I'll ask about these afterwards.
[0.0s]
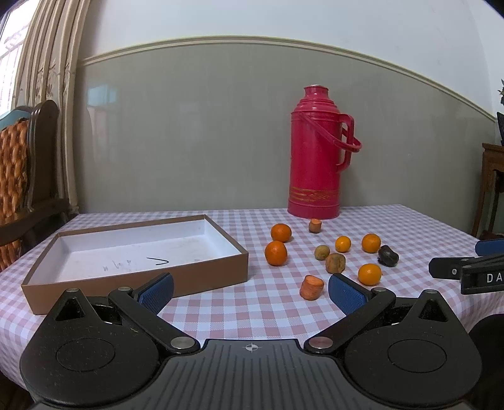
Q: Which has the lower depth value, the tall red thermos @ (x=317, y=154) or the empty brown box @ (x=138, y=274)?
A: The empty brown box is closer to the camera.
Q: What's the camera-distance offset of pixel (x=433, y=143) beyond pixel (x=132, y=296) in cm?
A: By about 65.9 centimeters.
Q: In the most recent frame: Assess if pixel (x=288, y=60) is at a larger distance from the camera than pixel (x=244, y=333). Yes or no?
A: yes
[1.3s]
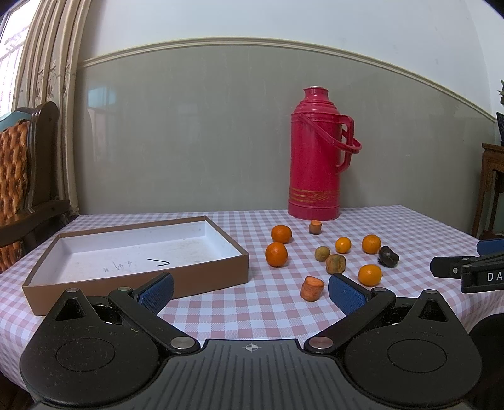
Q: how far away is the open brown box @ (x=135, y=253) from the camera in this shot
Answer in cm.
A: Depth: 40.6 centimeters.
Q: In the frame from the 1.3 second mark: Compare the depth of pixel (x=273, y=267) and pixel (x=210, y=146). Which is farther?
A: Farther: pixel (x=210, y=146)
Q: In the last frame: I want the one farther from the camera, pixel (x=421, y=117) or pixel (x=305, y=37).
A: Pixel (x=421, y=117) is the more distant one.
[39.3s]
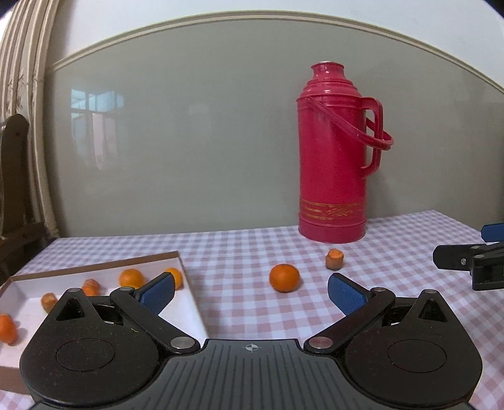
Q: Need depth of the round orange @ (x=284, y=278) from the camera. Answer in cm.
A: Estimated at 30.2 centimeters.
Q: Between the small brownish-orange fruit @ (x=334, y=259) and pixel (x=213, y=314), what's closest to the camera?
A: It's pixel (x=213, y=314).
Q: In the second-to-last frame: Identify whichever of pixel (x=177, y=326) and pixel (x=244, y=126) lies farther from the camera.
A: Pixel (x=244, y=126) is further.
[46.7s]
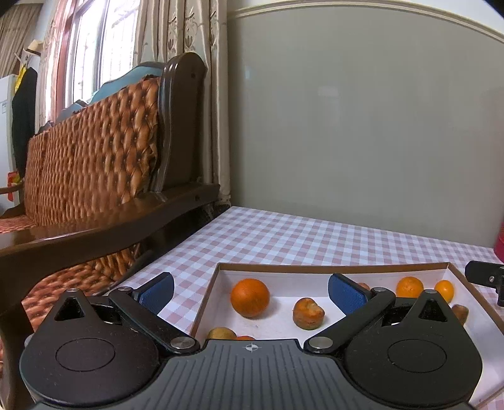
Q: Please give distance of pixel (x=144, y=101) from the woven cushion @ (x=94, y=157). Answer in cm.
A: ~24.2 centimeters
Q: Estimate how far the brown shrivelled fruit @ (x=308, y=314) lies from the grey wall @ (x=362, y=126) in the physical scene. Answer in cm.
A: The distance is about 42.2 centimeters.
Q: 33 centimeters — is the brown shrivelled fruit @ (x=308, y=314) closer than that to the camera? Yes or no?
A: yes
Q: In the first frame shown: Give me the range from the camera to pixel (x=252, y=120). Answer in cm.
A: It's about 67.2 centimeters away.
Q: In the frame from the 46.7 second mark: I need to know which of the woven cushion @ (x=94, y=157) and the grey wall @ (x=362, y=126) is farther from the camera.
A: The woven cushion is more distant.
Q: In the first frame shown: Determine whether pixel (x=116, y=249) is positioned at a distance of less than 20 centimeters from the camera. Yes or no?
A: no
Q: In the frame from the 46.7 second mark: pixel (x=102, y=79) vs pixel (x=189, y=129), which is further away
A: Pixel (x=102, y=79) is the more distant one.
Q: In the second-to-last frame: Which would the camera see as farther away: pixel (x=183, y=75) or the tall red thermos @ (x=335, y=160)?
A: The farther one is pixel (x=183, y=75).
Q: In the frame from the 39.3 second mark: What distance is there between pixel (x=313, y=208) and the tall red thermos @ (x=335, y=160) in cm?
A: Around 10.5 centimeters.
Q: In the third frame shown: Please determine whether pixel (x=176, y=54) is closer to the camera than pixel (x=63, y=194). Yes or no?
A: yes
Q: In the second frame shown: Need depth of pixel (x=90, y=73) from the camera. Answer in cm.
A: Close to 55.7 centimeters.
